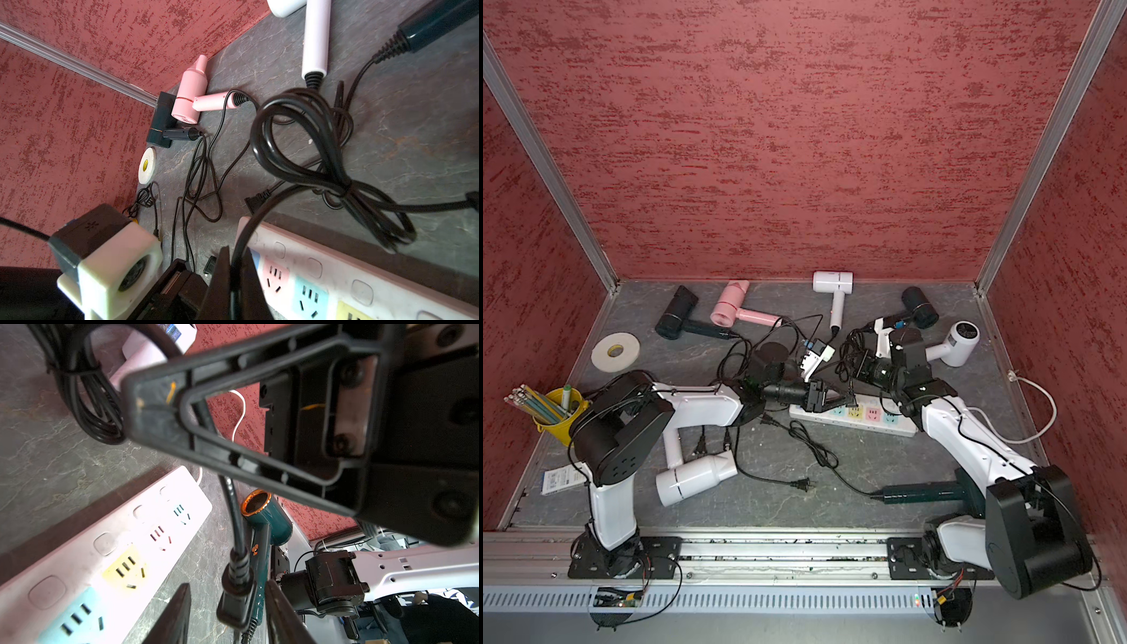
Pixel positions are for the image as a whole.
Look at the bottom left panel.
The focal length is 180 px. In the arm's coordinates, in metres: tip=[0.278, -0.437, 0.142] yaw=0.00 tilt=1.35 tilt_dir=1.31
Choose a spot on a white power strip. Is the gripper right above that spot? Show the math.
White power strip: at (76, 558)
Where the gripper would land: (228, 589)
Offset right in the picture ~ -0.053 m
Offset up in the picture ~ 0.027 m
Picture right, in the arm's axes = (cos(yaw), sin(yaw)) = (cos(0.00), sin(0.00)) = (1.000, 0.000)
Picture up, in the arm's axes = (-sin(yaw), cos(yaw)) = (0.000, 1.000)
Move = offset right * picture right + offset up * picture up = -0.053 * (1.000, 0.000) + 0.027 * (0.000, 1.000) = (-0.053, 0.027) m
Goal = tip + move = (0.278, -0.437) + (-0.053, 0.027) = (0.225, -0.410) m
Length of the move = sqrt((-0.053)**2 + 0.027**2) = 0.059 m
Lined up (within 0.02 m)? 0.059 >= 0.02, so no
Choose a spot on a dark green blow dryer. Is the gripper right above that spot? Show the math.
Dark green blow dryer: at (267, 522)
Where the gripper would land: (228, 589)
Offset right in the picture ~ 0.216 m
Offset up in the picture ~ 0.178 m
Picture right, in the arm's axes = (cos(yaw), sin(yaw)) = (cos(0.00), sin(0.00)) = (1.000, 0.000)
Picture up, in the arm's axes = (-sin(yaw), cos(yaw)) = (0.000, 1.000)
Move = offset right * picture right + offset up * picture up = 0.216 * (1.000, 0.000) + 0.178 * (0.000, 1.000) = (0.216, 0.178) m
Goal = tip + move = (0.278, -0.437) + (0.216, 0.178) = (0.494, -0.259) m
Length of the move = sqrt(0.216**2 + 0.178**2) = 0.280 m
Lined up (within 0.02 m)? 0.280 >= 0.02, so no
